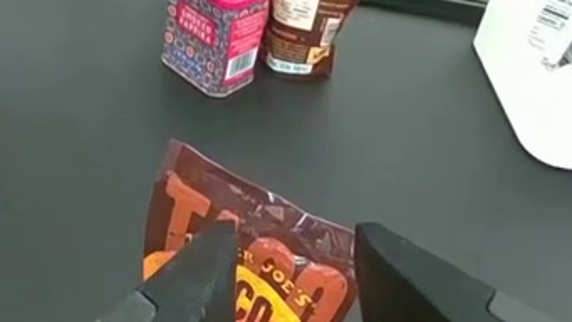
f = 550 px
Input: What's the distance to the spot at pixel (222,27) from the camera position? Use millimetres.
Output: Approx. 358 millimetres
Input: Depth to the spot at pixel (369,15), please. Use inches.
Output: Approx. 21.1 inches
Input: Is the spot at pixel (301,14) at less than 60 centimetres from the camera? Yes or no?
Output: Yes
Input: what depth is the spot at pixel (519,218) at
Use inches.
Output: Approx. 14.8 inches
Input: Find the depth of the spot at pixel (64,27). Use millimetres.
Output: Approx. 419 millimetres
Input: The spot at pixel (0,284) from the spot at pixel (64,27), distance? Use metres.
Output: Approx. 0.234 metres
